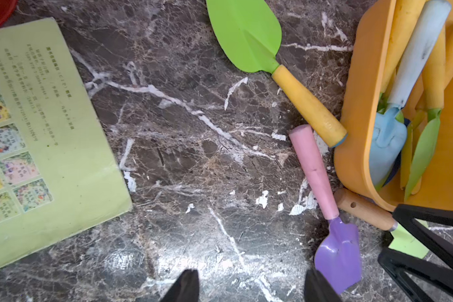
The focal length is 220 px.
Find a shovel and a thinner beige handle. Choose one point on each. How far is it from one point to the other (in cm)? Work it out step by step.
Shovel: pixel (336, 260), depth ≈ 25.1 cm
Thinner beige handle: pixel (349, 201), depth ≈ 26.1 cm
Difference across the image ≈ 6.4 cm
Depth difference = 26.1 - 25.1 = 1.0 cm
Distance = √(difference across the image² + depth difference²) = √(6.4² + 1.0²) = 6.5 cm
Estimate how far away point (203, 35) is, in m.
0.231
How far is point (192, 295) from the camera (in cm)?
8.8
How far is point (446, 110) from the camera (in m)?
0.293
